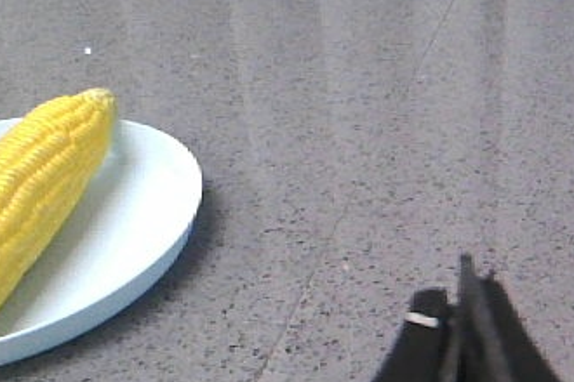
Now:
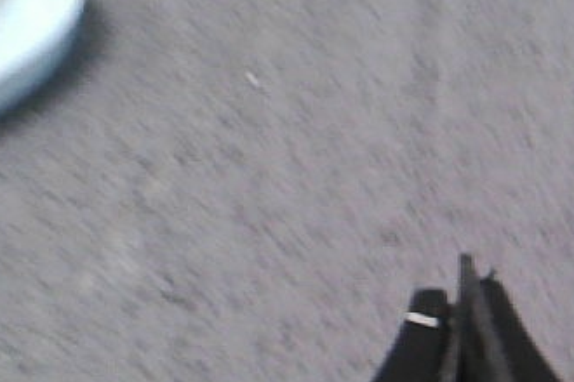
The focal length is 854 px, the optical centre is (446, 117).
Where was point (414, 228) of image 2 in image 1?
out of view
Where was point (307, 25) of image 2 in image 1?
[391, 209]
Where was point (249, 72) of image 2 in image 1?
[343, 259]
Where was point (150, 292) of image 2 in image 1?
out of view
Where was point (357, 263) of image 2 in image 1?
out of view
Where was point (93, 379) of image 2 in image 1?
out of view
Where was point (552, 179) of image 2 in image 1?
out of view
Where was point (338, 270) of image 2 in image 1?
out of view
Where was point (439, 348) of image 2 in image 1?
on the gripper
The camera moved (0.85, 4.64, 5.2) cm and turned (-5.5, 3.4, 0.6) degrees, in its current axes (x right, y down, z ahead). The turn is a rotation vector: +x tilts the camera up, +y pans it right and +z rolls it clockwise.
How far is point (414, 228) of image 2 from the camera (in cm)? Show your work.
Same point in image 1: out of view, so can't triangulate
Depth by eye: about 26.6 cm
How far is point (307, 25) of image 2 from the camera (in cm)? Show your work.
Same point in image 1: (391, 209)
Lens distortion: small
With the camera's turn undone = (391, 209) rotated by (5.5, -3.4, -0.6) degrees = (341, 128)
Shift in y = 128 - 25 = 103 px
Pixels from centre = 128 - 117 = 11 px
Depth = (focal length * move down - pixels from centre * move ahead) / shift = (854 * 4.64 - 11 * 5.2) / 103 = (3962.56 - 57.2) / 103 = 3905.36 / 103 = 37.9 cm
